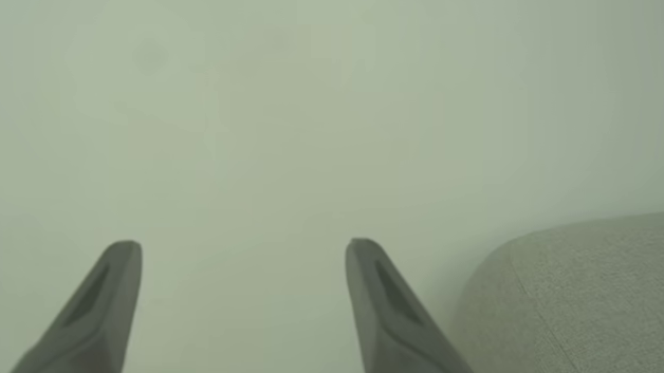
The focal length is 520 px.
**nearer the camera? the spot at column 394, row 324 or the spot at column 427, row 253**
It looks like the spot at column 394, row 324 is nearer.

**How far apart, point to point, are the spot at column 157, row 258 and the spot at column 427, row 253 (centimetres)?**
About 31.4 cm.

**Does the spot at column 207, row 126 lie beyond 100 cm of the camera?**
no

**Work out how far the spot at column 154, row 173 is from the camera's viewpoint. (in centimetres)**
55.6 cm.

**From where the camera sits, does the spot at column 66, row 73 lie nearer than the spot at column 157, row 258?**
yes

